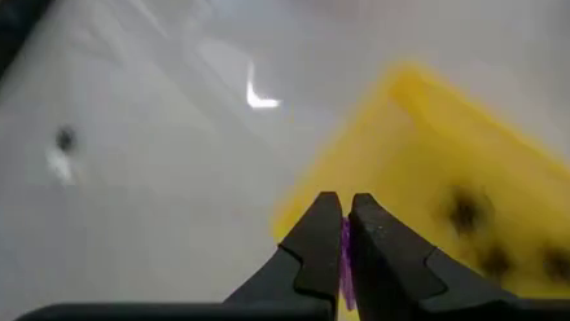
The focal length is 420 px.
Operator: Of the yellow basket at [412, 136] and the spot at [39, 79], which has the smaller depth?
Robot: The yellow basket at [412, 136].
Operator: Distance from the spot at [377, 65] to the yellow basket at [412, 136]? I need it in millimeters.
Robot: 56 millimeters.
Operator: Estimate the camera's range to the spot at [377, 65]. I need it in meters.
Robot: 0.270 meters.
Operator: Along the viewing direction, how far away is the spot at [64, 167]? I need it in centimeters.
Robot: 40.6 centimeters.
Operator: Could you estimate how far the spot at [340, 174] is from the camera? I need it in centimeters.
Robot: 23.3 centimeters.
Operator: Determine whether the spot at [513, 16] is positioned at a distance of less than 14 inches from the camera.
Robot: Yes.
